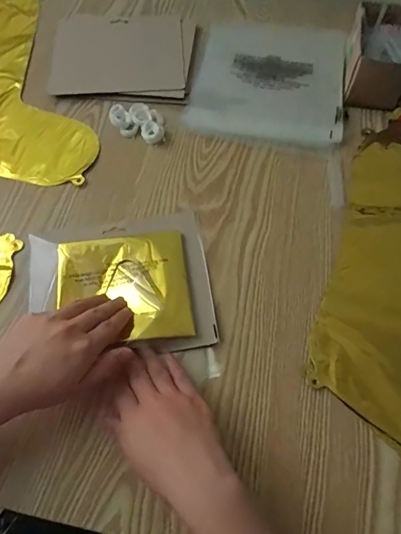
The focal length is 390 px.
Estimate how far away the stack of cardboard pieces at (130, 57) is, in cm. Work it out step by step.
Edges: (52, 54), (191, 58)
True span ≈ 20.9 cm
Apparent span = √((191 - 52)² + (58 - 54)²) = 139 px
Depth = focal length × true span / apparent span = 390 × 20.9 / 139 = 58.6 cm
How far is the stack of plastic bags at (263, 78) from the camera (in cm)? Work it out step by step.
Edges: (181, 114), (342, 114)
True span ≈ 23.6 cm
Apparent span = 342 - 181 = 161 px
Depth = focal length × true span / apparent span = 390 × 23.6 / 161 = 57.2 cm
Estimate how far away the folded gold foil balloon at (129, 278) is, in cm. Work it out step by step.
Edges: (56, 287), (189, 287)
True span ≈ 14.2 cm
Apparent span = 189 - 56 = 133 px
Depth = focal length × true span / apparent span = 390 × 14.2 / 133 = 41.6 cm
